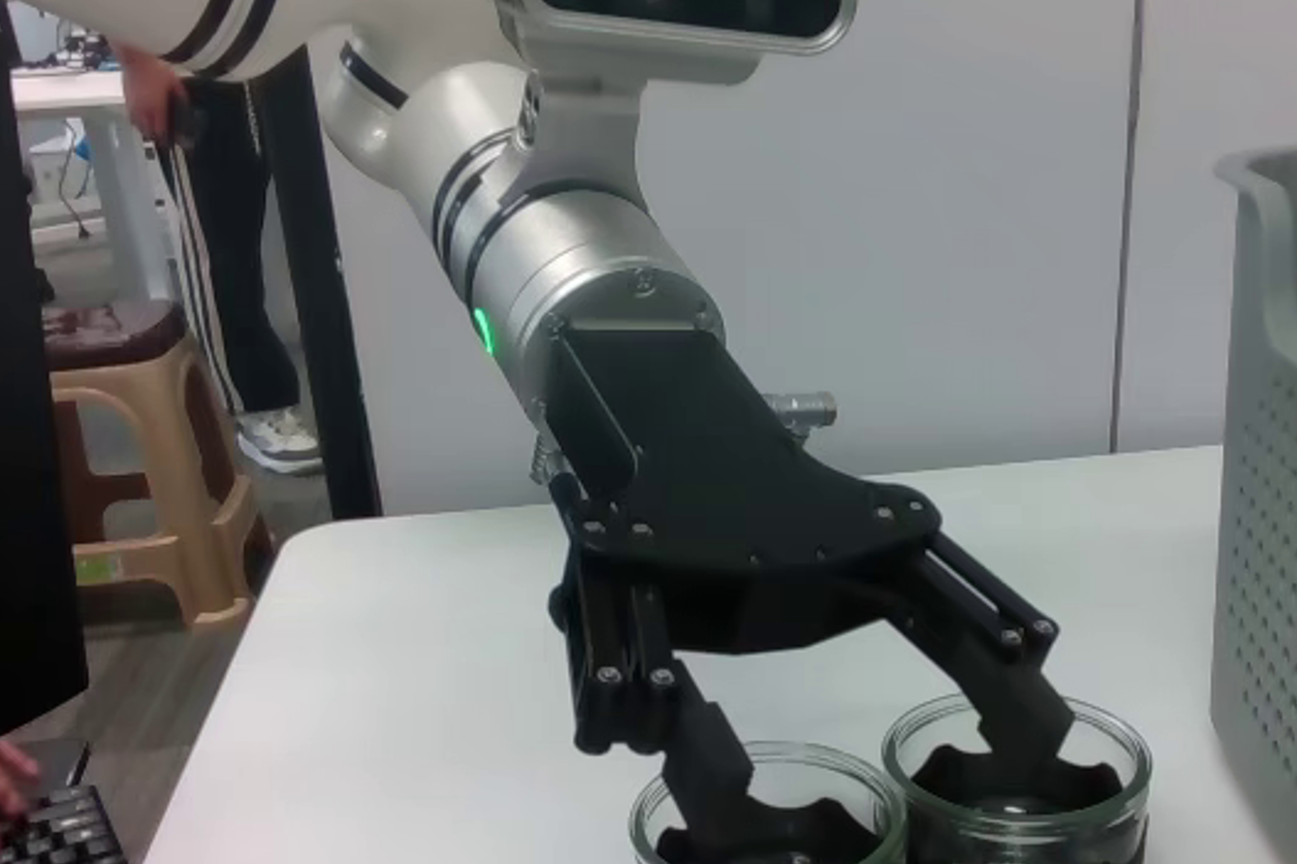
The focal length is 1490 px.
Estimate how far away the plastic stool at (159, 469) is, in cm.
244.3
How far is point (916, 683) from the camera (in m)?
0.566
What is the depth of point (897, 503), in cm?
34.5
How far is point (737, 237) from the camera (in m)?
0.747
